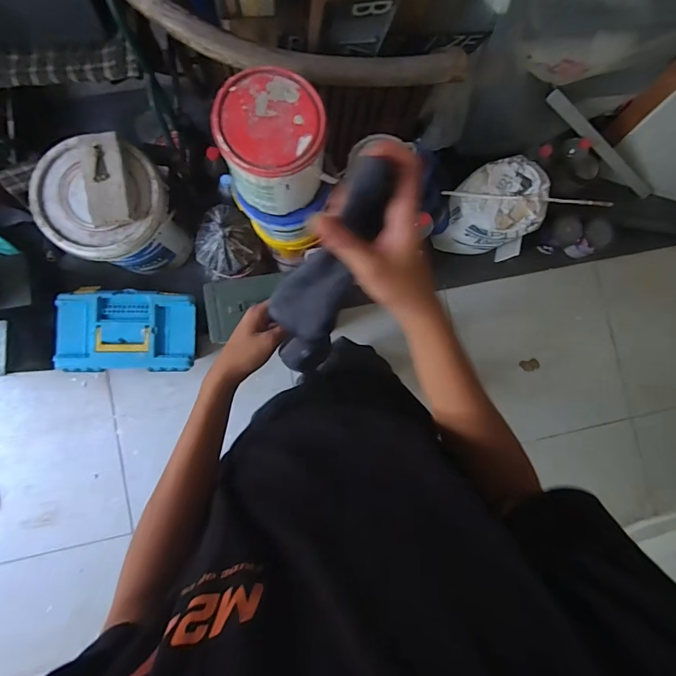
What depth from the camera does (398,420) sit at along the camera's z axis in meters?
0.390

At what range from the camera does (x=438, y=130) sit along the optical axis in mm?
1062

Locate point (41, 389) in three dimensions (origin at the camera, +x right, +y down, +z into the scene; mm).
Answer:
(-976, 165, 1337)

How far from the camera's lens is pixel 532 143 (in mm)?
1166

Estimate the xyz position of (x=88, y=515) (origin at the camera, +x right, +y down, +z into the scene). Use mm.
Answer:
(-806, 571, 1324)

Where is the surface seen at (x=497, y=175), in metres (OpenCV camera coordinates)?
(0.456, -0.464, 1.114)

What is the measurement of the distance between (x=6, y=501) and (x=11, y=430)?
0.219m

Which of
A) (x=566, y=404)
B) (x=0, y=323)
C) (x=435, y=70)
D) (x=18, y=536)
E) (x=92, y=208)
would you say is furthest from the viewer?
(x=566, y=404)

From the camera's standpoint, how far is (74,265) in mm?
1274

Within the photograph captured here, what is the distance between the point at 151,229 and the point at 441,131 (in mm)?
810

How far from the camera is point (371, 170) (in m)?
0.291

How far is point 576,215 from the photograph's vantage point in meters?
1.301

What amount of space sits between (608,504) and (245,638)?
172.9 cm

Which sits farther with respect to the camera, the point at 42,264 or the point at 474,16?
the point at 42,264

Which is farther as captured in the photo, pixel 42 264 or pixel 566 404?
pixel 566 404

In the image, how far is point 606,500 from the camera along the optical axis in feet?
4.925

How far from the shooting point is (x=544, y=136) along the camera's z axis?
1159 millimetres

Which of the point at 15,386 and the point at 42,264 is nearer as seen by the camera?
the point at 42,264

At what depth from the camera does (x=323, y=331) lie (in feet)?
1.373

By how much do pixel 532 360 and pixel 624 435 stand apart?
42.9cm

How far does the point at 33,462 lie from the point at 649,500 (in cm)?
208.9

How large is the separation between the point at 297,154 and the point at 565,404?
1431 millimetres

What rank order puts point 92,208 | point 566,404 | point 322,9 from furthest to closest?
point 566,404
point 92,208
point 322,9
